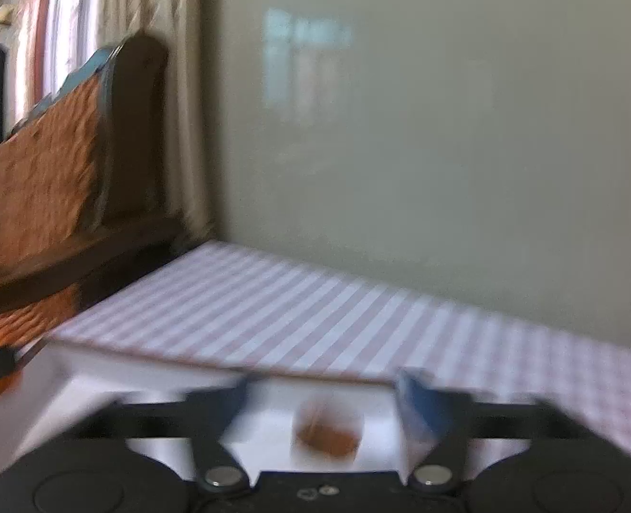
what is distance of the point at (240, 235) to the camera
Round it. 64 cm
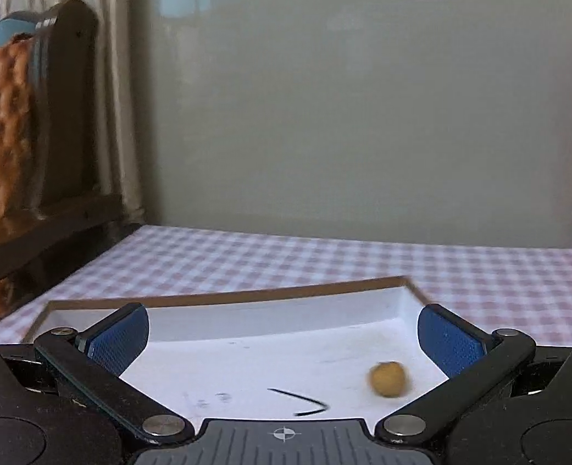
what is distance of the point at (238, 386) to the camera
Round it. 30 cm
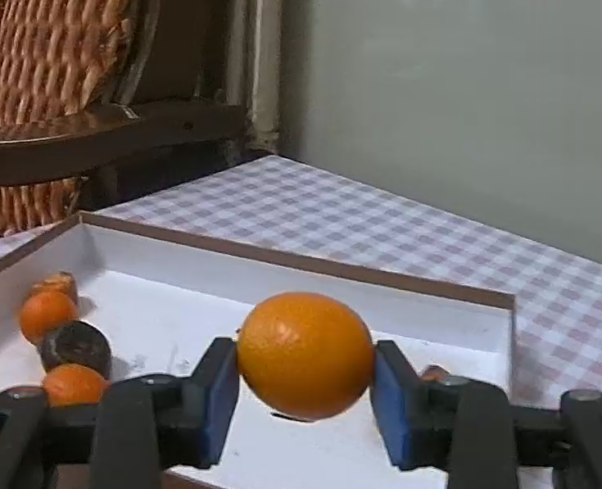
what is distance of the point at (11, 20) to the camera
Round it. 93 cm
